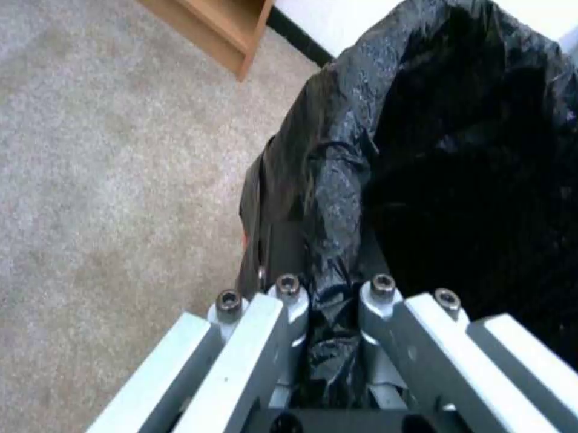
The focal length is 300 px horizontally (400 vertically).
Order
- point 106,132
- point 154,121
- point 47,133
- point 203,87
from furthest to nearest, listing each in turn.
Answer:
point 203,87
point 154,121
point 106,132
point 47,133

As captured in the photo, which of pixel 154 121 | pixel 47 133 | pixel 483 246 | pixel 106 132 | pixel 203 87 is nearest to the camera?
pixel 483 246

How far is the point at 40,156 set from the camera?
1.296ft

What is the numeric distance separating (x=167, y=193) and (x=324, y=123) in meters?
0.411

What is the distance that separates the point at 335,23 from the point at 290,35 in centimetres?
14.5

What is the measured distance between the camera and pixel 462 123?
190mm

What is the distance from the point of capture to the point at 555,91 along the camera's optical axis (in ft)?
0.525

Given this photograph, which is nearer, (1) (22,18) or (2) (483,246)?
(2) (483,246)

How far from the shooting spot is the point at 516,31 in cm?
15.4

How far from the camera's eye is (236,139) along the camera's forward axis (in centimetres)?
61.5

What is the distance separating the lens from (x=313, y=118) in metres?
0.124

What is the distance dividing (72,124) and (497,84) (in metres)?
0.519

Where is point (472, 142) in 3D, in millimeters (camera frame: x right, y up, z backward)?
(122, 37, -196)

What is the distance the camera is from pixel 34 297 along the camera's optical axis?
32.4 cm

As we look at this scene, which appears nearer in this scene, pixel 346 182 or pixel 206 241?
pixel 346 182

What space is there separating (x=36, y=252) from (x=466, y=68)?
0.443 metres

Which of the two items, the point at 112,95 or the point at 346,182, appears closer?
the point at 346,182

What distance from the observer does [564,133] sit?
0.543 feet

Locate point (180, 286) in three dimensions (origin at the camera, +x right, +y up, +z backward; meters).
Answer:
(-0.150, -0.073, -0.414)

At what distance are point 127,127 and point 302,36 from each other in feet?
2.113

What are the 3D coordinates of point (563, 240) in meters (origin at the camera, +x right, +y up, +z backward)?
(0.170, -0.011, -0.182)

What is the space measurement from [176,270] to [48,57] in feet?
1.111

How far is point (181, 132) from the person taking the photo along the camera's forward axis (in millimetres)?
546
